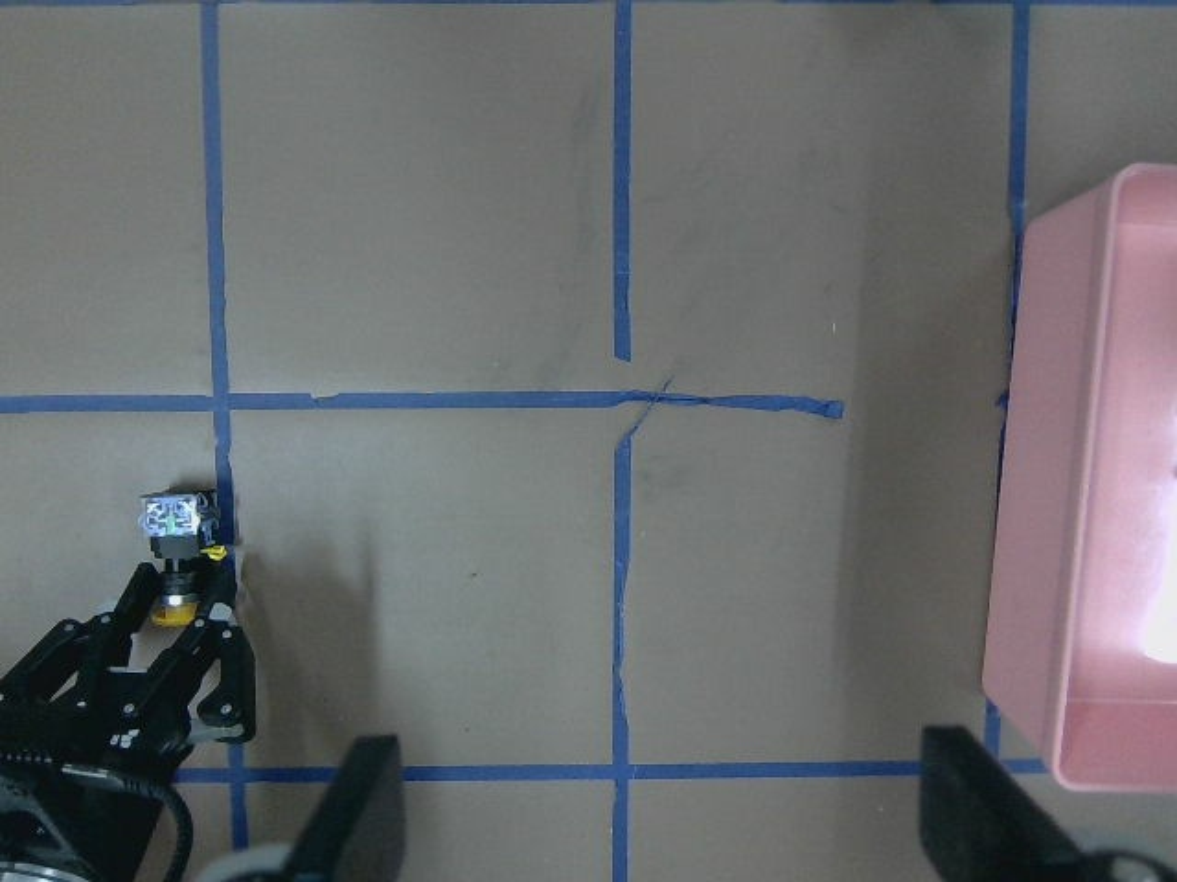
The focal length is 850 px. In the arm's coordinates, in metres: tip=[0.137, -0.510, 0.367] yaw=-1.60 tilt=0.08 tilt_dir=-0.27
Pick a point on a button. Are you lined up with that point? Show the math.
Button: pixel (173, 552)
Going straight down, the gripper lands at: (607, 519)
Error right in the picture ≈ -0.254 m
Error up in the picture ≈ -0.009 m
Picture right, in the arm's axes = (cos(yaw), sin(yaw)) = (cos(-1.60), sin(-1.60)) = (-0.029, -1.000)
Picture up, in the arm's axes = (-sin(yaw), cos(yaw)) = (1.000, -0.029)
Move = error right × picture right + error up × picture up = -0.254 × (-0.029, -1.000) + (-0.009) × (1.000, -0.029) = (-0.002, 0.254) m
Target = tip + move = (0.137, -0.510) + (-0.002, 0.254) = (0.135, -0.256) m
Distance to move = √((-0.002)² + 0.254²) = 0.254 m
Lined up (within 0.02 m)? 0.254 ≥ 0.02, so no
